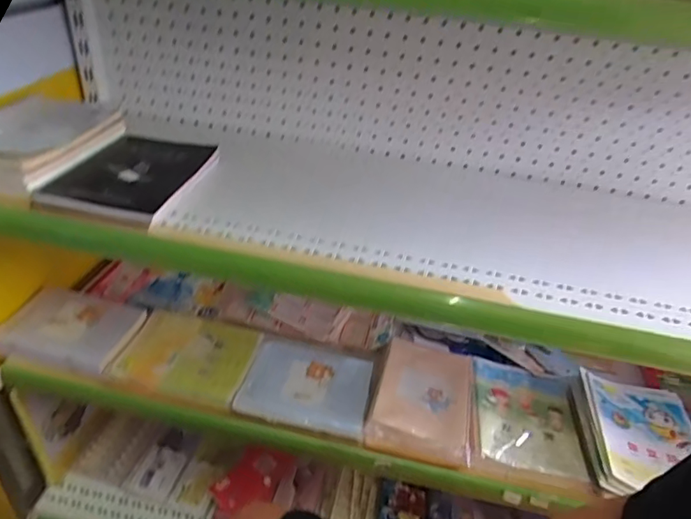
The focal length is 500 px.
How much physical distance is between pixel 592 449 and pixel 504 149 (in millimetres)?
423

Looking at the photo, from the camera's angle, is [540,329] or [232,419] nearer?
[540,329]

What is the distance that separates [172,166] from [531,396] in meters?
0.601

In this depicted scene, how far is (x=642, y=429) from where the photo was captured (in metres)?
0.702

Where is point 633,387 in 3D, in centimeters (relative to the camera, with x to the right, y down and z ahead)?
(42.9, 19.0, 75.7)

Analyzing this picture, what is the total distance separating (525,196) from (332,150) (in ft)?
1.011

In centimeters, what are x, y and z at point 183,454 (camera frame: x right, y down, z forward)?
(-30.7, 37.1, 94.9)

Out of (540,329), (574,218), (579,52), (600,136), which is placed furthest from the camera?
(574,218)

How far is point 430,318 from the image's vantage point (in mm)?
509

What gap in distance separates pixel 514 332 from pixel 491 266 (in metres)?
0.360

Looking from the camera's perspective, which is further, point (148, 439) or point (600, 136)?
point (148, 439)

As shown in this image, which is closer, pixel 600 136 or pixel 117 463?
pixel 600 136

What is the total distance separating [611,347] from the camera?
49.1 centimetres

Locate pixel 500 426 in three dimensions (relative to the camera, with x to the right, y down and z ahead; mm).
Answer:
(211, 228, 692)

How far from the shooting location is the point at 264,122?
0.813 meters

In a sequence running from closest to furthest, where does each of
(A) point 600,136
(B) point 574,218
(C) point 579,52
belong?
(C) point 579,52, (A) point 600,136, (B) point 574,218

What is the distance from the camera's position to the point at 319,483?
0.924m

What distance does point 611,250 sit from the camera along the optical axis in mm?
803

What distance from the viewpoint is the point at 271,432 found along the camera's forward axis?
2.205ft

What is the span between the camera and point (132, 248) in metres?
0.534

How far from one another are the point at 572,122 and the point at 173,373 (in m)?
0.656

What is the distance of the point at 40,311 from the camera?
2.489 feet

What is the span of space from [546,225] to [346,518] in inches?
23.59
